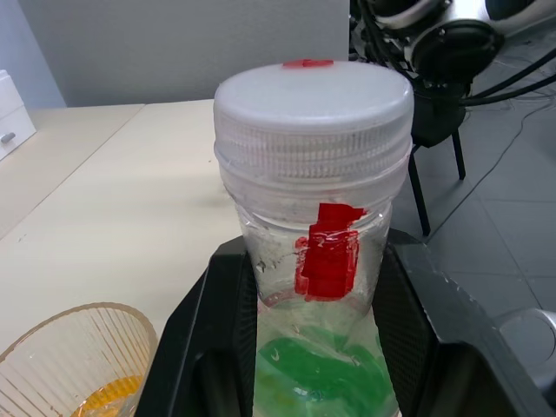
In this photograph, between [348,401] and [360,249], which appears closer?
[360,249]

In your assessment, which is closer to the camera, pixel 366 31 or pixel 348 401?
pixel 348 401

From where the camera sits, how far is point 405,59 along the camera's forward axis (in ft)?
0.936

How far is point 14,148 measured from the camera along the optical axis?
1.770 ft

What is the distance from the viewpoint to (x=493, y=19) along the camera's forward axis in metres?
0.244

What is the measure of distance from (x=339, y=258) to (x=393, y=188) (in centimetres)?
1.6

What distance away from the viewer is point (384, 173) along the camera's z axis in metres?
0.058

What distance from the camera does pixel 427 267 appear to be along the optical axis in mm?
67

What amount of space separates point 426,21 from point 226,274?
27.0cm

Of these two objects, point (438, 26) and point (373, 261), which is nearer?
point (373, 261)

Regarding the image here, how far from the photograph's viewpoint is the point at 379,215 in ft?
0.208

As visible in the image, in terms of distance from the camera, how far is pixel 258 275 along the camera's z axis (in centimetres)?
7.7

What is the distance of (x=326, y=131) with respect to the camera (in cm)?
5.3

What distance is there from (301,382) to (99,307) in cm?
11.5

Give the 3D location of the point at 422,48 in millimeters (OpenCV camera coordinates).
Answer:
(118, -124, 266)

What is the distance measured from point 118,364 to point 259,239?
15.6cm

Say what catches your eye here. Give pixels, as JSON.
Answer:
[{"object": "ribbed glass", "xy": [81, 363]}, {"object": "white cap", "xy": [313, 97]}]

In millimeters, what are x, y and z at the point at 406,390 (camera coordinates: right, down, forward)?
(26, 36, 65)
